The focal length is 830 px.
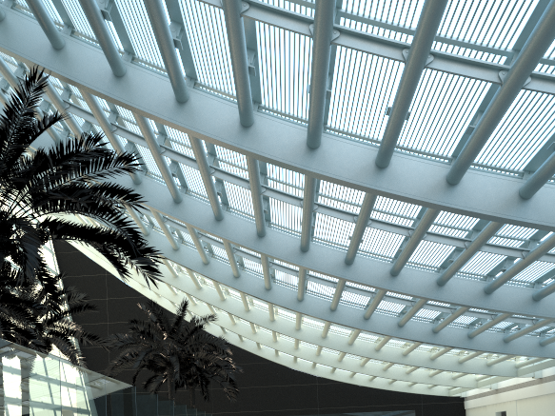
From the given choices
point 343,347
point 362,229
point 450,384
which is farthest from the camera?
point 450,384

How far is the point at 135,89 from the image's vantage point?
12049 mm

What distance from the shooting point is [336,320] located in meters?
23.3

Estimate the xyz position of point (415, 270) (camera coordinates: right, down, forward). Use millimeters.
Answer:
(2825, 1295, 17476)

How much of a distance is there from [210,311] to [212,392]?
7.33 metres

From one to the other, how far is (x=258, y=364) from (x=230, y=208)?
24.7 metres

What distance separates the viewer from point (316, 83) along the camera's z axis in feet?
32.2

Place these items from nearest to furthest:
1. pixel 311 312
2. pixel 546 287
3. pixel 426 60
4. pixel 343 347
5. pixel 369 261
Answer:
1. pixel 426 60
2. pixel 546 287
3. pixel 369 261
4. pixel 311 312
5. pixel 343 347

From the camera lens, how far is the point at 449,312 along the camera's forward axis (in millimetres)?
20382

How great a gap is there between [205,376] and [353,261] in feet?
72.8

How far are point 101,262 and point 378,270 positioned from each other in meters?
27.5

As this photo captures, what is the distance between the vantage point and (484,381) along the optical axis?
3348cm

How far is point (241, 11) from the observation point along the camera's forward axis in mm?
9044

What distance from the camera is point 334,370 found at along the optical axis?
39450 mm

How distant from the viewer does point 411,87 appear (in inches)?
364

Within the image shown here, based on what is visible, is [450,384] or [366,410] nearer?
[450,384]

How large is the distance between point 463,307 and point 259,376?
23453 millimetres

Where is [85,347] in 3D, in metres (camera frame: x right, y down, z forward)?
(-9.88, 6.99, 41.91)

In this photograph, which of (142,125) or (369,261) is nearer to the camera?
(142,125)

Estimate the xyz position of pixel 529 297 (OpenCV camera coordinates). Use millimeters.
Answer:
(5092, 1822, 17283)

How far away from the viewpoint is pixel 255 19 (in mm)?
9072

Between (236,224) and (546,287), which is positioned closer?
(546,287)

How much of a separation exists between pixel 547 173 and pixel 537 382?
2063 centimetres
